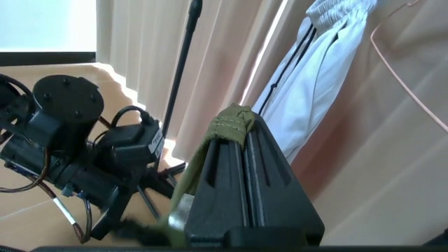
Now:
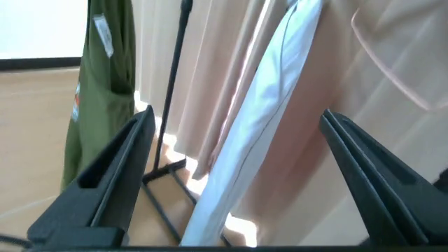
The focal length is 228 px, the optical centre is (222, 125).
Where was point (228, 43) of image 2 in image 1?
[236, 50]
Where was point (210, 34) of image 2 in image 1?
[217, 40]
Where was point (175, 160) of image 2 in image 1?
[173, 165]
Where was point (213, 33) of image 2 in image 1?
[221, 39]
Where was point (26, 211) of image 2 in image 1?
[16, 219]
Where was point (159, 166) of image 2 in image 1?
[159, 171]
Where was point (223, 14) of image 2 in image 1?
[232, 20]
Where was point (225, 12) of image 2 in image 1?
[235, 18]
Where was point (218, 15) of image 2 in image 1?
[226, 20]
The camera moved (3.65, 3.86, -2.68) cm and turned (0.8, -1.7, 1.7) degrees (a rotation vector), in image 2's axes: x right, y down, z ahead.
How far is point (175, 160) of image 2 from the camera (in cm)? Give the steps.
Match in image 1: (173, 165)
Lens distortion: small
Without the rotation = (173, 165) rotated by (-0.8, 1.7, -1.7) degrees = (181, 169)
Shift in y = 169 - 160 = 9 px, too small to triangulate
Depth by eye ~ 111.8 cm
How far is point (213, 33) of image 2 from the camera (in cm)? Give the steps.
Match in image 1: (221, 39)
Lens distortion: small
Without the rotation = (221, 39) rotated by (-0.8, 1.7, -1.7) degrees = (225, 43)
Shift in x = 225 - 213 = 12 px
Pixels from centre = 225 - 222 = 3 px
Depth = (focal length * move right - pixels from centre * move ahead) / shift = (228 * 3.65 - 3 * (-2.68)) / 12 = (832.2 - (-8.04)) / 12 = 840.24 / 12 = 70.0 cm
